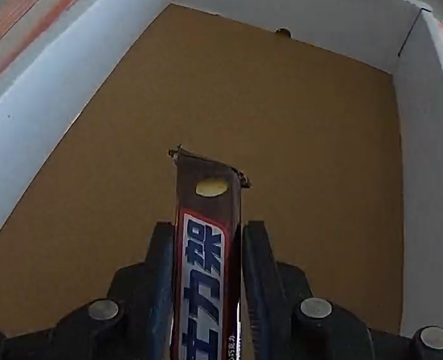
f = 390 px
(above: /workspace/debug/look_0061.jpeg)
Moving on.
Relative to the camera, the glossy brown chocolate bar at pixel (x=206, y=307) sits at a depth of 10 cm.
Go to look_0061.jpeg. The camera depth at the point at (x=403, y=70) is 40 cm.
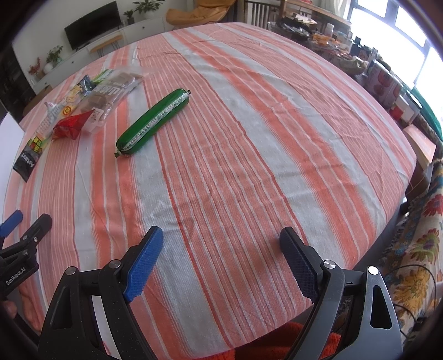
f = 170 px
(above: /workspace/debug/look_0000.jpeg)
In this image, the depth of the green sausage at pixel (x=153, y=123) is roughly 15 cm.
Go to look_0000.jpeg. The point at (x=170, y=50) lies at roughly 28 cm from the camera.
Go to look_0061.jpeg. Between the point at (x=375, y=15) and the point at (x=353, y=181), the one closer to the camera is the point at (x=353, y=181).
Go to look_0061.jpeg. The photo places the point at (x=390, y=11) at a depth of 37 cm.
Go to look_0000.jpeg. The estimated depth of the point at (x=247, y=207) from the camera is 13 cm.
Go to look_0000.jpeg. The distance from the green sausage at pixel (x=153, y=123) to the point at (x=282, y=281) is 17 cm.
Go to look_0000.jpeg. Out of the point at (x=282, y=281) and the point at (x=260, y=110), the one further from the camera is the point at (x=260, y=110).
